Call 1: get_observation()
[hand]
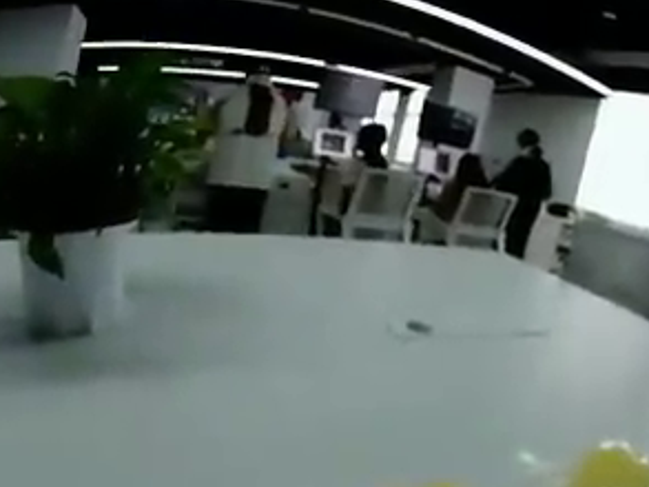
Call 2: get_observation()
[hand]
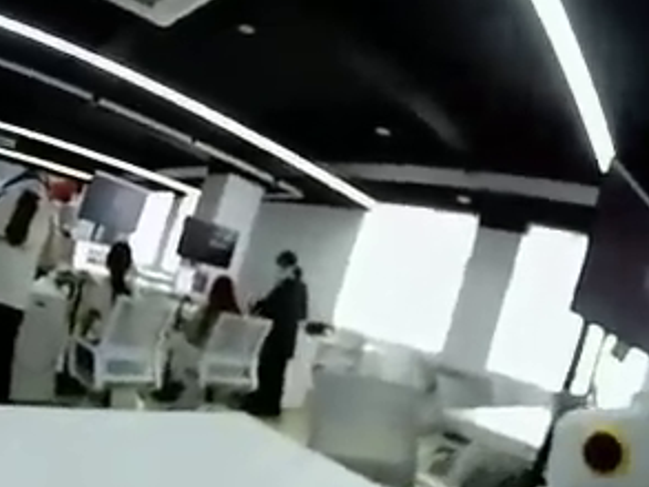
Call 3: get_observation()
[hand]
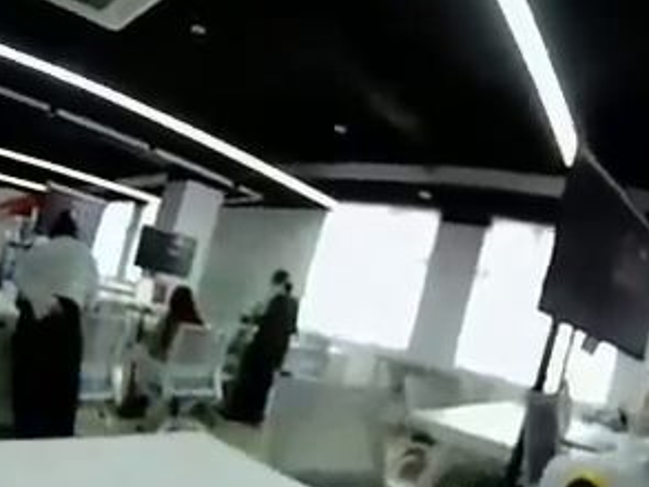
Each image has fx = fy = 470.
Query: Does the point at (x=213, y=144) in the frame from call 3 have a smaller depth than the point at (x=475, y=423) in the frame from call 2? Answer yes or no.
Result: no
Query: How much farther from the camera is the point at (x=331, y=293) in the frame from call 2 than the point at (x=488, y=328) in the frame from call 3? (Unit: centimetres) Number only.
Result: 142.7
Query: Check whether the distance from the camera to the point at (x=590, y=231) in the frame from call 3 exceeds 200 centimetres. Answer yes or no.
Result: no
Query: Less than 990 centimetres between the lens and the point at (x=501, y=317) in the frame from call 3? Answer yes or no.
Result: yes
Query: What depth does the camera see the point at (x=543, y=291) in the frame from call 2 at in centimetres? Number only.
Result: 427.6
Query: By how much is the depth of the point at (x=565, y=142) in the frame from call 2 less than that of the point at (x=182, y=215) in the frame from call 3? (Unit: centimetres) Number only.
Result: 251.4
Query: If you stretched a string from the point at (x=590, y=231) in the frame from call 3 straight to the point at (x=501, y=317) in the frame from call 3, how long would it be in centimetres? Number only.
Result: 371.0
